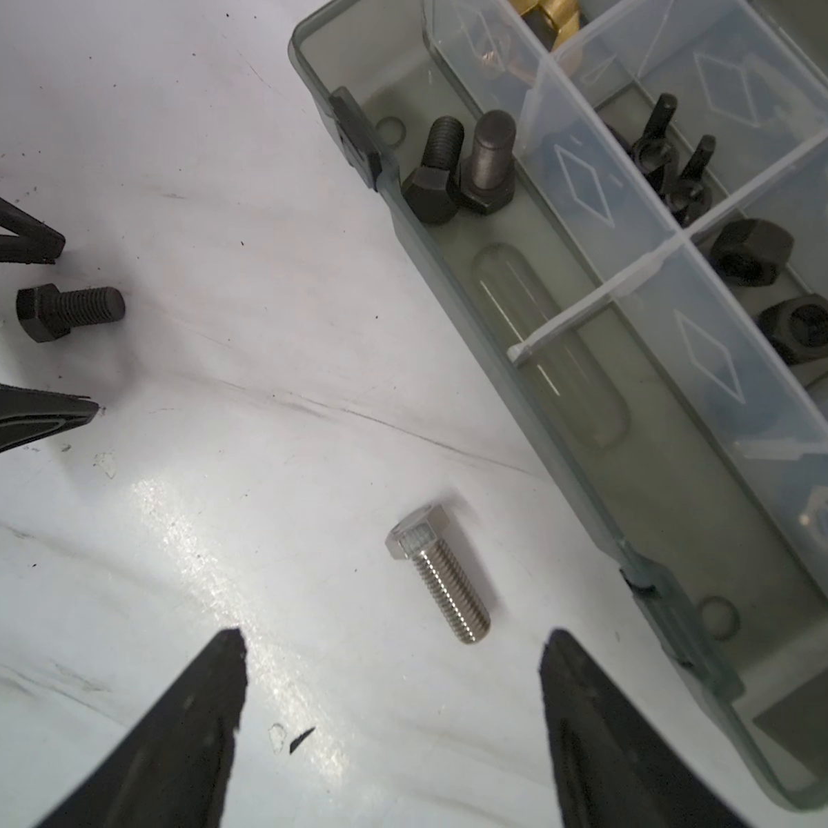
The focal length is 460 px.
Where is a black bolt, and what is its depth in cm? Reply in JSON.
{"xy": [67, 310], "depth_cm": 21.3}
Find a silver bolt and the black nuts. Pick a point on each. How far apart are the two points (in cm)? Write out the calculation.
Silver bolt: pixel (441, 579), depth ~ 18.2 cm
Black nuts: pixel (750, 252), depth ~ 17.7 cm
Difference across the image ~ 16.7 cm
Depth difference = 18.2 - 17.7 = 0.5 cm
Distance = sqrt(difference across the image**2 + depth difference**2) = sqrt(16.7**2 + 0.5**2) = 16.7 cm
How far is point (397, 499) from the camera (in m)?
0.204
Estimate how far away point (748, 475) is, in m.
0.181
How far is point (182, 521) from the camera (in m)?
0.213
